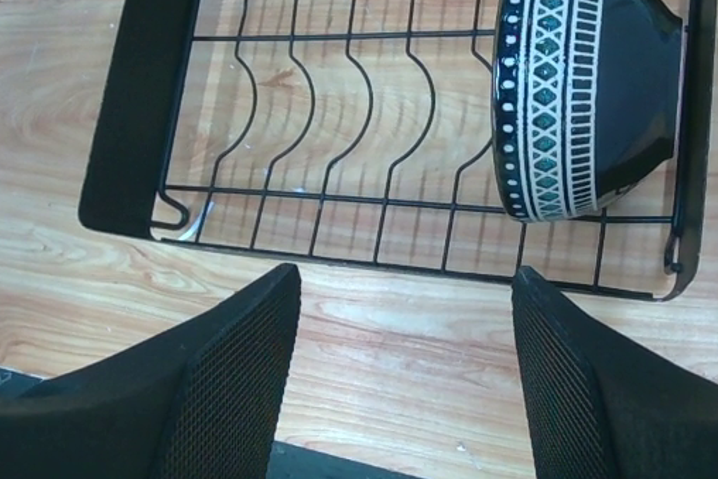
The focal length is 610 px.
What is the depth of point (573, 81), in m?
0.199
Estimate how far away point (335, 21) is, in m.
0.363
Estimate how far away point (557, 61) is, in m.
0.199
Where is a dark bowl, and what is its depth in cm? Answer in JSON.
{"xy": [590, 33], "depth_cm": 20.0}
